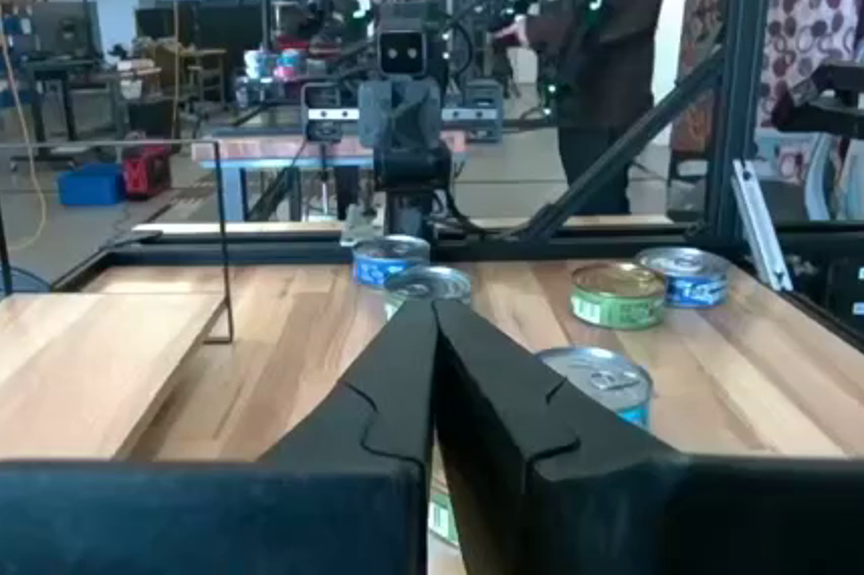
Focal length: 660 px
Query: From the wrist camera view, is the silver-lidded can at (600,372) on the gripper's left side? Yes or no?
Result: No.
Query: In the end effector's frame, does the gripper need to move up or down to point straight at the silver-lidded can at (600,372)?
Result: Down.
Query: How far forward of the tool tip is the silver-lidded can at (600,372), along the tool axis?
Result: About 28.5 centimeters.
